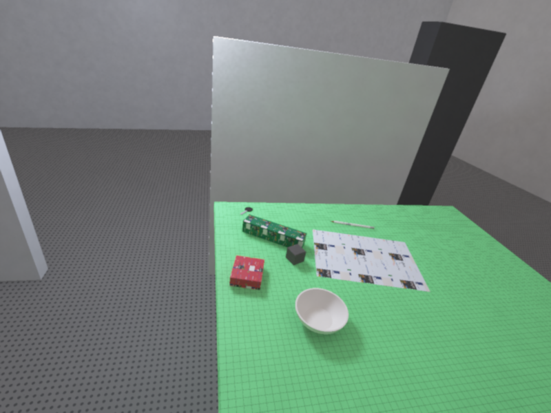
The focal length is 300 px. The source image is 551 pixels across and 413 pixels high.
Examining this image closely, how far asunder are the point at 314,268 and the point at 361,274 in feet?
0.42

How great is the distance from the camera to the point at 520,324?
0.72m

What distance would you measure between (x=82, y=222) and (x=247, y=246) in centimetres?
153.0

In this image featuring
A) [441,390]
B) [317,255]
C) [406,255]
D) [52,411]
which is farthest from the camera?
[52,411]

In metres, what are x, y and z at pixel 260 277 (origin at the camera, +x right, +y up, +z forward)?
(-0.036, -0.166, 0.706)

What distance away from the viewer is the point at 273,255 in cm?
82.3

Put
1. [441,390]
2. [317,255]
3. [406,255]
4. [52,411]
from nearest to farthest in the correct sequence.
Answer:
[441,390] → [317,255] → [406,255] → [52,411]

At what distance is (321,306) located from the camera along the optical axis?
2.237 ft

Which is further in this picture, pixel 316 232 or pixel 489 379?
pixel 316 232

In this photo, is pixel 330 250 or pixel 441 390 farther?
pixel 330 250

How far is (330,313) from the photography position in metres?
0.67

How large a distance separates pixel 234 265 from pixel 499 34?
186.6 cm

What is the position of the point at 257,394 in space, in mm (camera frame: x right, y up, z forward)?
(-30, -317, 509)

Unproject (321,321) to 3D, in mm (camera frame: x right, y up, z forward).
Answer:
(100, -249, 648)

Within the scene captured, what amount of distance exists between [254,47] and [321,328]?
97.3 cm

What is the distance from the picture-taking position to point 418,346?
0.63m

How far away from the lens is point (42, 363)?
113.4 centimetres

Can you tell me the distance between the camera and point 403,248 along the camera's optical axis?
927 mm

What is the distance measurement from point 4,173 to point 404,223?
60.57 inches

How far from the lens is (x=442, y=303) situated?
29.48 inches

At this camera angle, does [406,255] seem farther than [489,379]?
Yes

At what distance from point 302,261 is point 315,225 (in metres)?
0.20

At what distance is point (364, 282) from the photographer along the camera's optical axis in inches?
30.55
